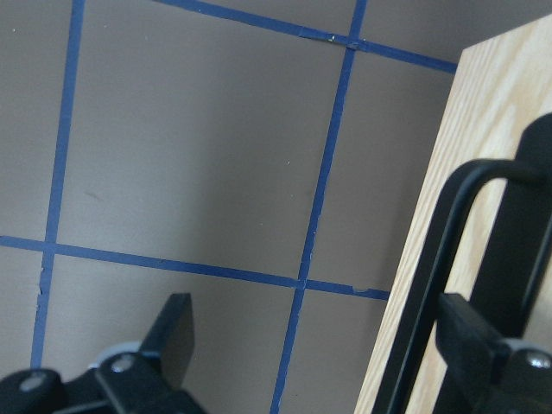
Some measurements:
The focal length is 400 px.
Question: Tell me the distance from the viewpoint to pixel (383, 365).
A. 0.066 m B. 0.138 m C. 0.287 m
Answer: C

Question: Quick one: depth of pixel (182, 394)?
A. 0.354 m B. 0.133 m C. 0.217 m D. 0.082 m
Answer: D

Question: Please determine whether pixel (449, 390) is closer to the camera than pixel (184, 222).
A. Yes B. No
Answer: A

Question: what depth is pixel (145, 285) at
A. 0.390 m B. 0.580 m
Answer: A

